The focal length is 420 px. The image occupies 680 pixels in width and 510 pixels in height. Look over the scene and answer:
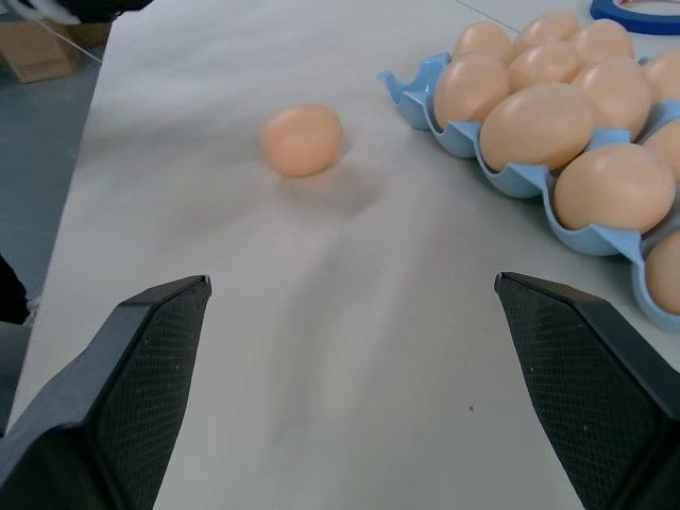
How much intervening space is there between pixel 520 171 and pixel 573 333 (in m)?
0.136

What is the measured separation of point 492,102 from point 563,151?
0.060 m

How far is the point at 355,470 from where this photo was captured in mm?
138

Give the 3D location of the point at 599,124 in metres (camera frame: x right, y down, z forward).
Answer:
(0.134, -0.065, 0.208)

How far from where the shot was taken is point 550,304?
3.13 inches

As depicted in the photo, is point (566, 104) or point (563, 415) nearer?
point (563, 415)

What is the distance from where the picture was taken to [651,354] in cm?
6.3

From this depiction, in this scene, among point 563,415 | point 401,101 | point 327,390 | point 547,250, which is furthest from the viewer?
point 401,101

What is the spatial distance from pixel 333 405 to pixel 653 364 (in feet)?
0.374

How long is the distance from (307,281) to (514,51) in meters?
0.225

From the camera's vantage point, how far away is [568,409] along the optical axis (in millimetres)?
72

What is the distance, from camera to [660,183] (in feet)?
0.514

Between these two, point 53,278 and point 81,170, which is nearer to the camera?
point 53,278

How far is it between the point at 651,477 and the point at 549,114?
170mm

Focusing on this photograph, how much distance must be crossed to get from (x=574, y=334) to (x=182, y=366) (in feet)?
0.239

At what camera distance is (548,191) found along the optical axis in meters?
0.186

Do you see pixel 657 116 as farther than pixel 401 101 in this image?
No

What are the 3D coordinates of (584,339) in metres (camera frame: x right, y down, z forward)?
(0.042, 0.014, 0.069)

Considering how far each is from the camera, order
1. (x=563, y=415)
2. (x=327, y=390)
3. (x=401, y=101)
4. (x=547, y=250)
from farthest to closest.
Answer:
(x=401, y=101)
(x=547, y=250)
(x=327, y=390)
(x=563, y=415)

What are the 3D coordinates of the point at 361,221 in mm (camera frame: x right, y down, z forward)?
(15, -18, 231)

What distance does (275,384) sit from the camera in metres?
0.165

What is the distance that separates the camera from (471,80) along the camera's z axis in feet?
0.769

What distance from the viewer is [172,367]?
0.252ft
